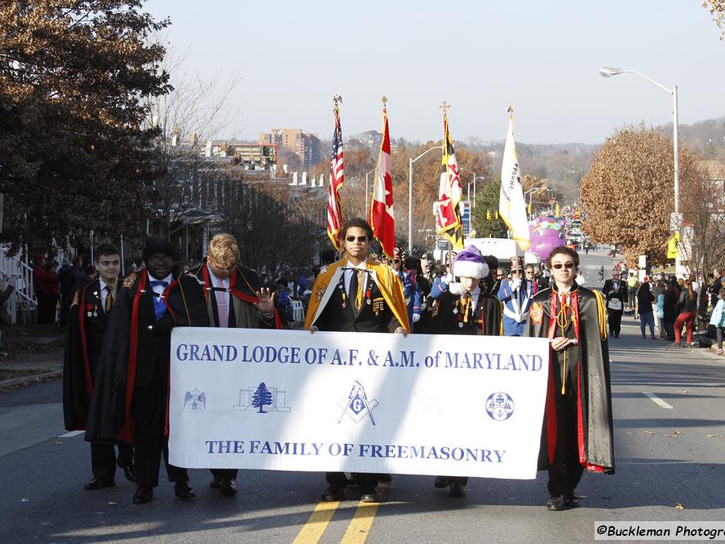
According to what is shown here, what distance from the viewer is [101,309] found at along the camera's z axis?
835 centimetres

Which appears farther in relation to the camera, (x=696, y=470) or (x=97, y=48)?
(x=97, y=48)

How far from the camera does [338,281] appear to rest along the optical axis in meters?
7.75

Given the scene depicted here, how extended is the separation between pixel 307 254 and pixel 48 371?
2610cm

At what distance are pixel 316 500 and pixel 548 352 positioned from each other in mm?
1966

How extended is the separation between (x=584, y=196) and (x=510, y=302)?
5316 centimetres

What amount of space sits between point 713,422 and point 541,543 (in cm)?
702

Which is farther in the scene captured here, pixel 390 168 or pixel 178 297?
pixel 390 168

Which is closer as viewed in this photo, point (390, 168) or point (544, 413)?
point (544, 413)

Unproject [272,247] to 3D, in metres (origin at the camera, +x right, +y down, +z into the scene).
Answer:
(-3.28, -0.90, 39.59)

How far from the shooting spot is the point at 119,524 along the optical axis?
705cm

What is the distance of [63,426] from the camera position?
12128 millimetres

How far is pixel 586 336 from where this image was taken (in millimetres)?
7396

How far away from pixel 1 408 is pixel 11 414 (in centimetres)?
90

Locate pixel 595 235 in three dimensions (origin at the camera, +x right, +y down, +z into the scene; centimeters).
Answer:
(1328, -209, 6181)

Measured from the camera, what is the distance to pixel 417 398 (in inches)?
295

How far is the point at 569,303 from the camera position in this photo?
7438 mm

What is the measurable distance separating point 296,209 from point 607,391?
4529cm

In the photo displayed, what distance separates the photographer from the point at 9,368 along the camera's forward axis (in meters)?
19.2

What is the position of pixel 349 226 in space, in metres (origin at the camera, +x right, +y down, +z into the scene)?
(-0.09, -0.33, 7.81)

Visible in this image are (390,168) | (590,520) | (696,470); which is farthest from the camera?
(390,168)

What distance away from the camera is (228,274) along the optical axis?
7.75 meters

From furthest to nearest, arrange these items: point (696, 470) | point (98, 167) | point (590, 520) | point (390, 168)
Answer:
point (98, 167)
point (390, 168)
point (696, 470)
point (590, 520)
